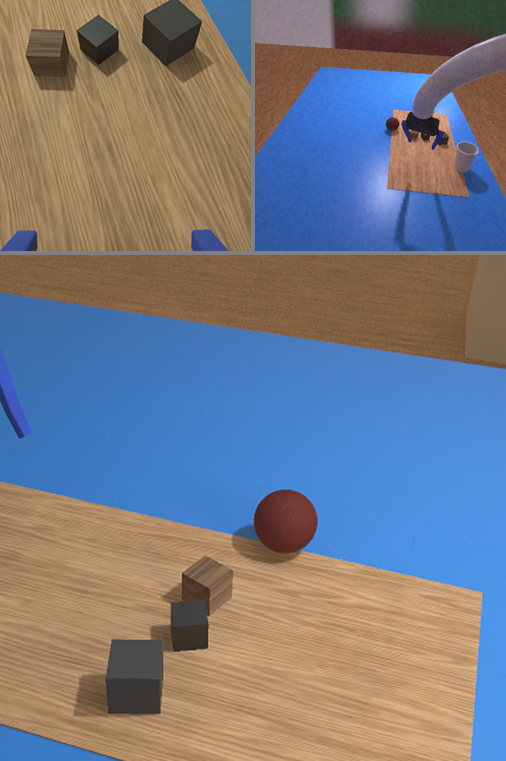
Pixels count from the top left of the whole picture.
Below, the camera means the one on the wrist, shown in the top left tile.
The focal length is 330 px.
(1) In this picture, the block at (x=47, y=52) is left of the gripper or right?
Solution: left
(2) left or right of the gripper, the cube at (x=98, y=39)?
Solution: left
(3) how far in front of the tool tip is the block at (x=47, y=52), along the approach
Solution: 14.8 centimeters
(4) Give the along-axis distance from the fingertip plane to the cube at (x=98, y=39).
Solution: 15.8 centimeters
